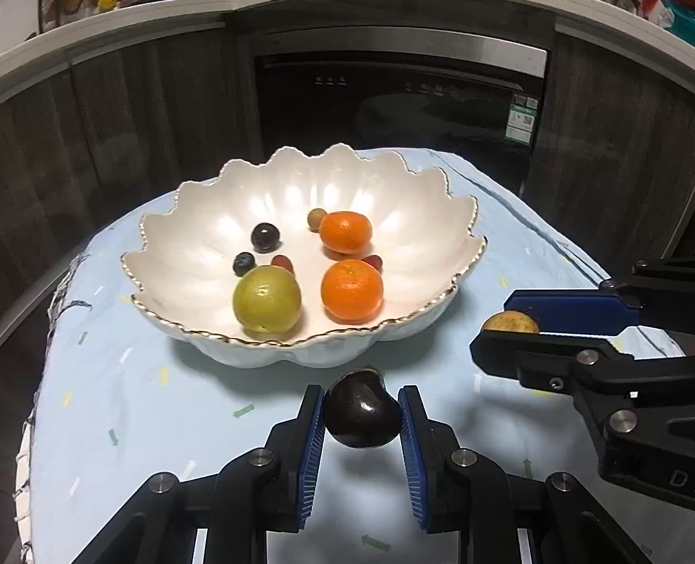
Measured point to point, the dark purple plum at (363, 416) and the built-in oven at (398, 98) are 58 cm apart.
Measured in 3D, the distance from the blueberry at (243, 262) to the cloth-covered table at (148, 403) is 14 cm.
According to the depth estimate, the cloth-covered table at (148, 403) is 19 cm from the camera.
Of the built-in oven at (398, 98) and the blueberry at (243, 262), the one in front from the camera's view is the blueberry.
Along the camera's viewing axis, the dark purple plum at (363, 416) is 10 cm out.
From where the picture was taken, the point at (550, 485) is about 6 cm away.
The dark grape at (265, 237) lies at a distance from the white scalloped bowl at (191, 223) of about 8 cm.
